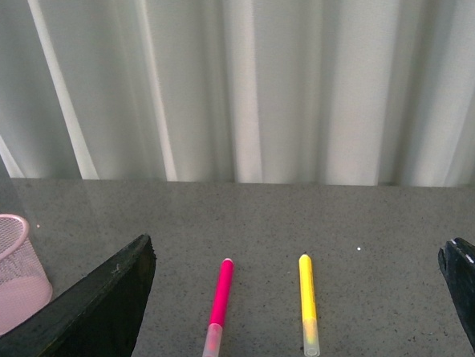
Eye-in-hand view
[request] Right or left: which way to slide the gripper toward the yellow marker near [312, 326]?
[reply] Right
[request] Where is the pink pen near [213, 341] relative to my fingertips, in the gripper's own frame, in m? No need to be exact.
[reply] Left: 0.06m, down: 0.26m and forward: 0.15m
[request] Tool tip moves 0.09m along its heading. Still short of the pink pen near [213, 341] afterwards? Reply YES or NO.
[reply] YES
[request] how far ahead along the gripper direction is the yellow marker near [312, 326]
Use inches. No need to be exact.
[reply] About 6in
